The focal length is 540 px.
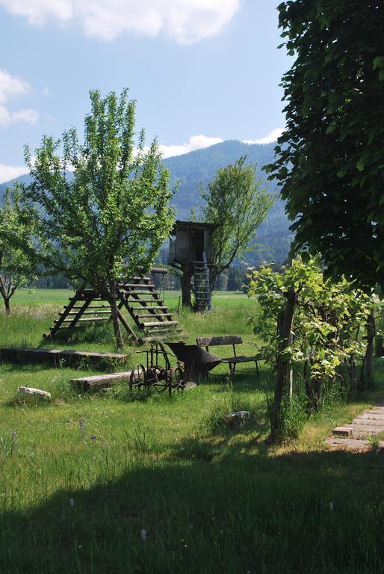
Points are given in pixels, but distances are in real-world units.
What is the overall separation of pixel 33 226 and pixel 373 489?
15429 millimetres

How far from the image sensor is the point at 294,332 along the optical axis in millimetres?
7961

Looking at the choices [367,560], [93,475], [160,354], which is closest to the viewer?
[367,560]

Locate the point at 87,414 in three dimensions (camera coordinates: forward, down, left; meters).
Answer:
(8.91, 2.08, 1.72)

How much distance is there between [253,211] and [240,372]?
106ft

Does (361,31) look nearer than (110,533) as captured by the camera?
No

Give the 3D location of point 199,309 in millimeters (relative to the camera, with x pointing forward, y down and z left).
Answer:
(33812, 1368, -487)

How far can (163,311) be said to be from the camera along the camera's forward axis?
22797mm

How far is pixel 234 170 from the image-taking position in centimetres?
4497

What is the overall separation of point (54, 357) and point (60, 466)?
9.81 m

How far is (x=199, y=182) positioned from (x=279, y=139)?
46.7 meters

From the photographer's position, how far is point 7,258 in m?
28.6

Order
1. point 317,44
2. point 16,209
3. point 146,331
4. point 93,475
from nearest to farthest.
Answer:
point 93,475
point 317,44
point 146,331
point 16,209

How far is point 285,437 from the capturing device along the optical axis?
6.96 m

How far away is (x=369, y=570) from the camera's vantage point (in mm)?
3479

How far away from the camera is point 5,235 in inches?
697

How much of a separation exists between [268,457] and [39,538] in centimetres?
293

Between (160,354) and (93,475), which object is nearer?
(93,475)

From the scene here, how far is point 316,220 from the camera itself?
242 inches

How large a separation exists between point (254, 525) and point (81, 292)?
53.8ft

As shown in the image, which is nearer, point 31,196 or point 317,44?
point 317,44

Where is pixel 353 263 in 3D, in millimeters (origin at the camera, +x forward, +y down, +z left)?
(6230, -269, -1849)

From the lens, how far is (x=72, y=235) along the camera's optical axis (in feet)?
59.1
